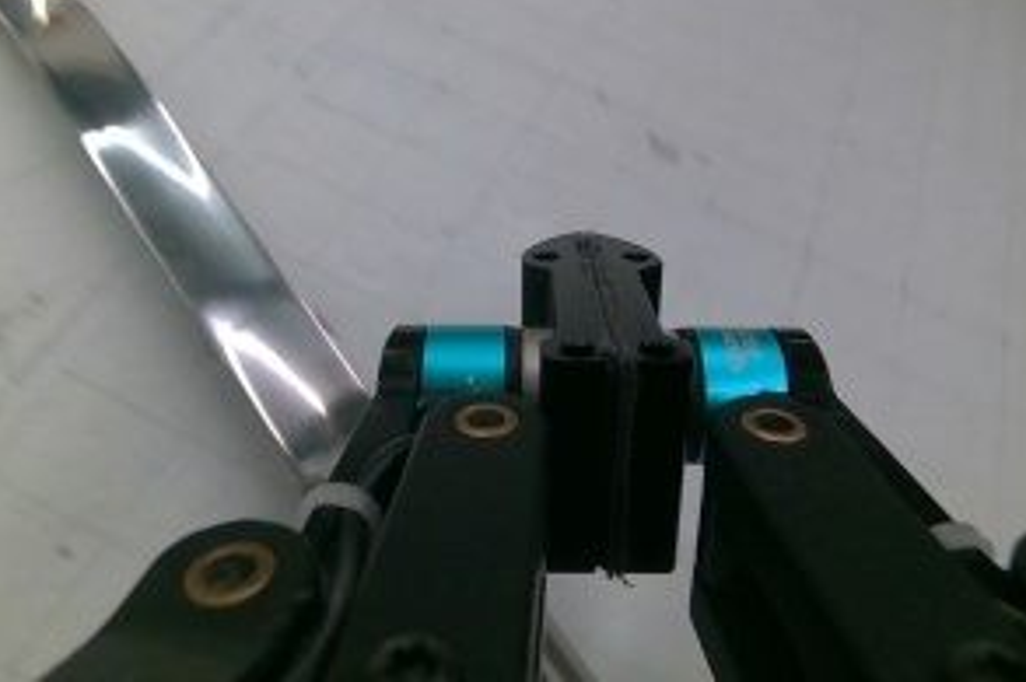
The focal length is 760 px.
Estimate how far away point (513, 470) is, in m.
0.060
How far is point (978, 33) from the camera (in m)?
0.243
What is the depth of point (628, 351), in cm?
7.6
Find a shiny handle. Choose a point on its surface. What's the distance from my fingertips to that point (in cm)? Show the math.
Where the fingertips would meet: at (580, 305), depth: about 11.2 cm
Shiny handle: at (278, 347), depth: about 12.9 cm
Forward = object depth - fingertip depth = 12.9 - 11.2 = 1.7 cm
Right of the fingertips: about -5.0 cm
Down from the fingertips: about 0.8 cm
Distance = sqrt(forward^2 + right^2 + down^2) = sqrt(1.7^2 + (-5.0)^2 + 0.8^2) = 5.3 cm
